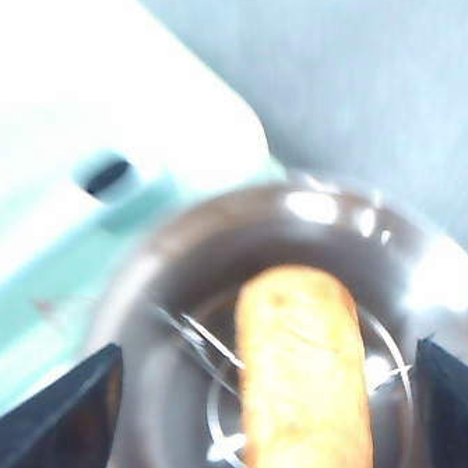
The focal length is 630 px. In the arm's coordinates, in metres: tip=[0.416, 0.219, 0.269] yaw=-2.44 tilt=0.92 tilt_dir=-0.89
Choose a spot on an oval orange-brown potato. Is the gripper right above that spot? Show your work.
Oval orange-brown potato: pixel (299, 394)
Going straight down, the gripper lands at: (259, 464)
Error right in the image ~ 0.013 m
Error up in the image ~ 0.022 m
Image right, in the arm's axes = (cos(yaw), sin(yaw)) = (cos(-2.44), sin(-2.44)) = (-0.764, -0.645)
Image up, in the arm's axes = (-sin(yaw), cos(yaw)) = (0.645, -0.764)
Move = error right * image right + error up * image up = 0.013 * (-0.764, -0.645) + 0.022 * (0.645, -0.764) = (0.004, -0.025) m
Target = tip + move = (0.416, 0.219) + (0.004, -0.025) = (0.420, 0.194) m
Distance to move = sqrt(0.004**2 + (-0.025)**2) = 0.025 m
Lined up (within 0.02 m)? 0.025 >= 0.02, so no
